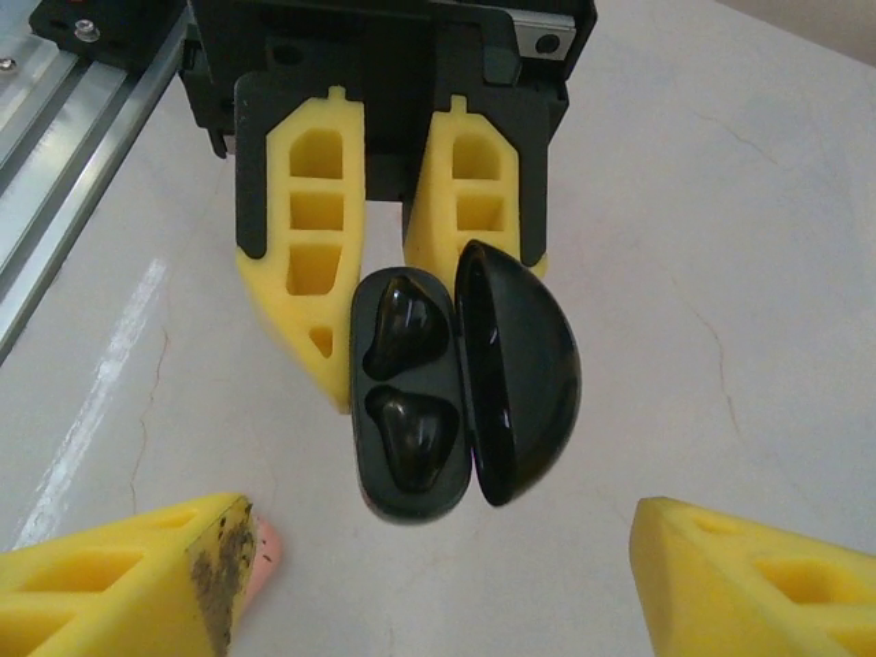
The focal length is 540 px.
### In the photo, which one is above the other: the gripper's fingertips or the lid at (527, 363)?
the lid at (527, 363)

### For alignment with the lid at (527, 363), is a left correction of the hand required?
no

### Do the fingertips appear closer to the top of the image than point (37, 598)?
yes

